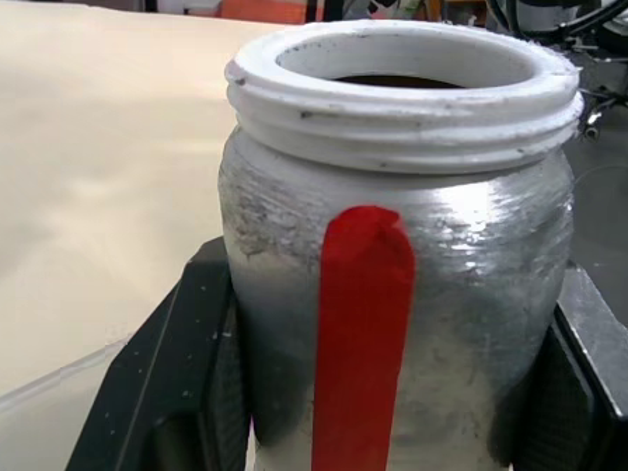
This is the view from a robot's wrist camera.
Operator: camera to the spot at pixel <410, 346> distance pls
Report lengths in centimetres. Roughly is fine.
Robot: Approximately 6 cm.
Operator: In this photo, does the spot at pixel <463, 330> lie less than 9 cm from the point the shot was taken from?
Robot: Yes.
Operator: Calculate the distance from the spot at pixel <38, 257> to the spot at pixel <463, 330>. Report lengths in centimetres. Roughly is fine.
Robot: Approximately 27 cm.
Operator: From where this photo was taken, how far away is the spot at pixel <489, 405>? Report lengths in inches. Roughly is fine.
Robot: Approximately 3 in.
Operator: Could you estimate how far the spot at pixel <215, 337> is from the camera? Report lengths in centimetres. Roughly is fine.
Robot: Approximately 7 cm.
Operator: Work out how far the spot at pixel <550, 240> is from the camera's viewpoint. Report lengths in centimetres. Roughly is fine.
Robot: Approximately 6 cm.
